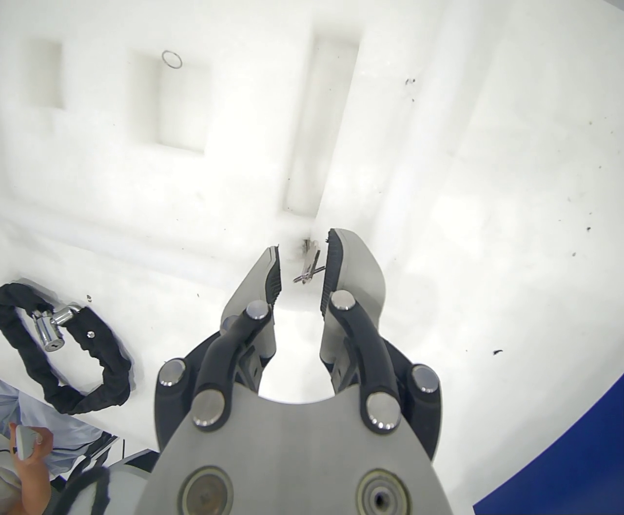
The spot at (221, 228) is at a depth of 15.0 cm.
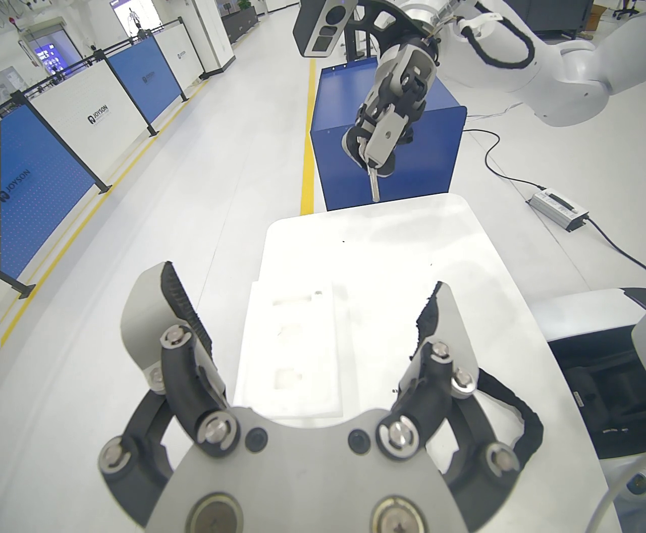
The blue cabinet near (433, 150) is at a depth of 66.5 cm.
